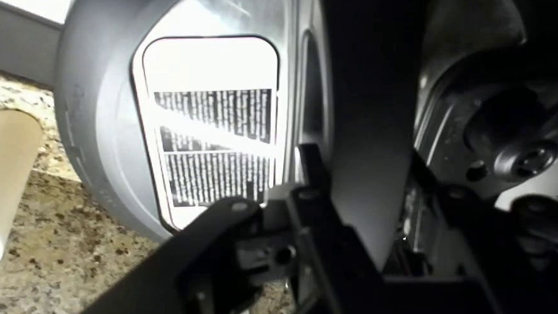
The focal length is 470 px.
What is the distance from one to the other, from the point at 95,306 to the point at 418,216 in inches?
3.78

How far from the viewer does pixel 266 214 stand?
0.126 meters

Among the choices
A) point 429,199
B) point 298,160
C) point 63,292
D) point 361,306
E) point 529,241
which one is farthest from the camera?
point 63,292

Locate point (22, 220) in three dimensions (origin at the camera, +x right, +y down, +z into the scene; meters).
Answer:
(-0.292, 0.072, 0.534)

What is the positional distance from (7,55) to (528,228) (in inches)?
22.44

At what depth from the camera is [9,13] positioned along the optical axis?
591mm

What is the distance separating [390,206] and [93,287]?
46.5cm

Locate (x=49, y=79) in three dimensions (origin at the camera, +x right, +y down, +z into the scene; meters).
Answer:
(-0.265, -0.090, 0.534)

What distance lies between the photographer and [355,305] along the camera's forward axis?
0.080m

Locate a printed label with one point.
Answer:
(214,66)

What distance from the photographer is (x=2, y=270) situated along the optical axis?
48.6 cm

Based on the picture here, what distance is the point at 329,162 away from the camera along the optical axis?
137mm

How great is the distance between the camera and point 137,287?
0.092 meters

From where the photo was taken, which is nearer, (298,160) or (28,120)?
(298,160)

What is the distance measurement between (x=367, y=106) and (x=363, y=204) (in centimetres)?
3.2

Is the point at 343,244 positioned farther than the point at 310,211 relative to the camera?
No

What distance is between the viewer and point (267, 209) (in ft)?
0.427

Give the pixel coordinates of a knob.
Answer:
(525, 155)

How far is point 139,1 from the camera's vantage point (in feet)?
0.467
